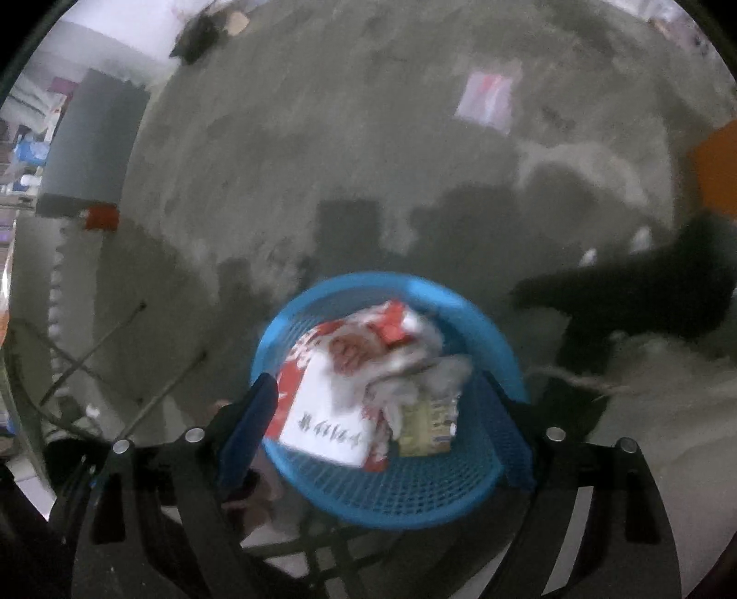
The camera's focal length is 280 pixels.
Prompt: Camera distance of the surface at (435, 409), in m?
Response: roughly 0.286 metres

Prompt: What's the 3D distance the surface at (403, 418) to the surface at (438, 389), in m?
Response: roughly 0.051 metres

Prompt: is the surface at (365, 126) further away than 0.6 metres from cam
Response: no

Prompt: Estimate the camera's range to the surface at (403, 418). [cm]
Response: roughly 29.5 centimetres

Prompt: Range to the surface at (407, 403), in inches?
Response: roughly 11.6 inches

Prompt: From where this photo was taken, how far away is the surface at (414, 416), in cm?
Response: roughly 29.2 centimetres

